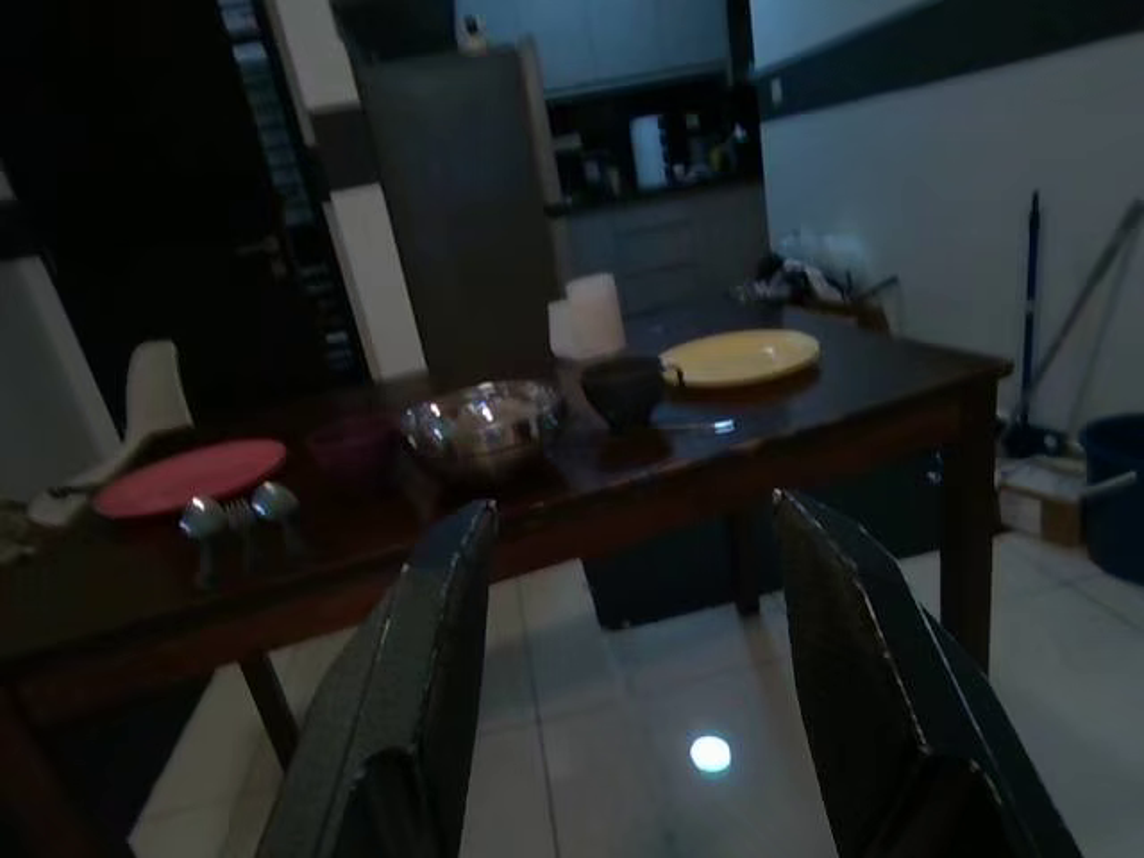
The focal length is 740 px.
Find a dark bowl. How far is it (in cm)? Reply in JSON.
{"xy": [626, 385], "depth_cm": 76.2}
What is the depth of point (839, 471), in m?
0.719
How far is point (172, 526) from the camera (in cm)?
77.7
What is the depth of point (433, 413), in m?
0.780
